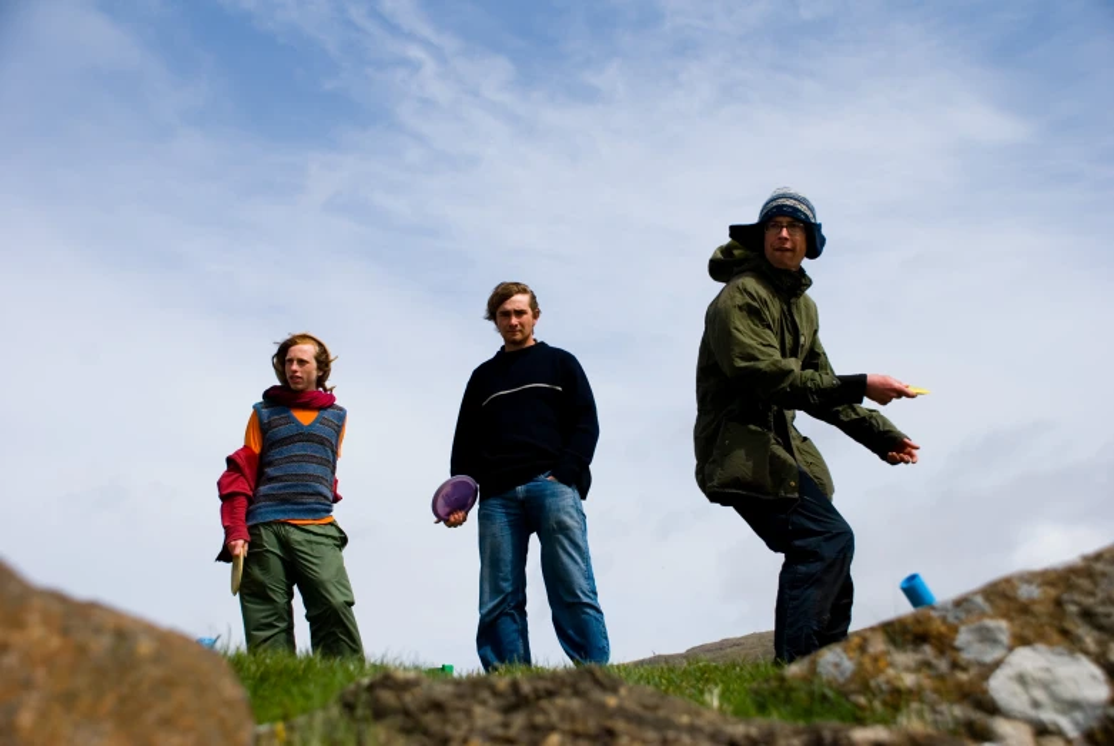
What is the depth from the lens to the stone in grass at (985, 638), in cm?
441.0
